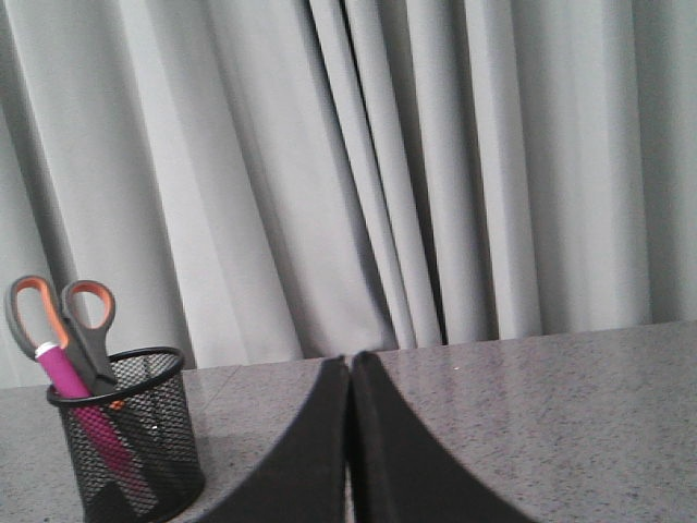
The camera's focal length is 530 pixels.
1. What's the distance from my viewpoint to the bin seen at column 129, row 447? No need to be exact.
The estimated depth of the bin seen at column 129, row 447 from the camera is 0.34 m.
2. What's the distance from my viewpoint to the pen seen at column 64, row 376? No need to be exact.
The estimated depth of the pen seen at column 64, row 376 from the camera is 0.36 m.
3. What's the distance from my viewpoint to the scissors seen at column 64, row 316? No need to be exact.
The estimated depth of the scissors seen at column 64, row 316 from the camera is 0.40 m.
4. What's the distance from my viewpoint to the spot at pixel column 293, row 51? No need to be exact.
The estimated depth of the spot at pixel column 293, row 51 from the camera is 0.57 m.
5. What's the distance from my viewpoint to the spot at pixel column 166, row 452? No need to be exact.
The estimated depth of the spot at pixel column 166, row 452 from the camera is 0.36 m.
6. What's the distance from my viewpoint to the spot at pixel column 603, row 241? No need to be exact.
The estimated depth of the spot at pixel column 603, row 241 from the camera is 0.58 m.
